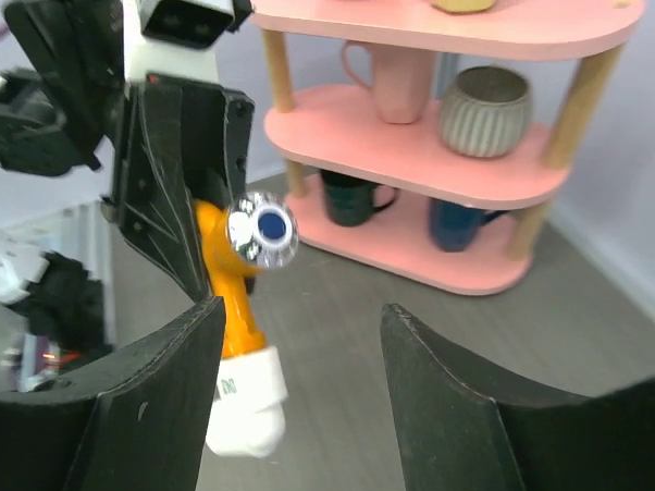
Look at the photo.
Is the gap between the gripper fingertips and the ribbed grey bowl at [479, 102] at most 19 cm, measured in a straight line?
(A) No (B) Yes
A
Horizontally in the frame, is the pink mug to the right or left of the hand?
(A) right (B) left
A
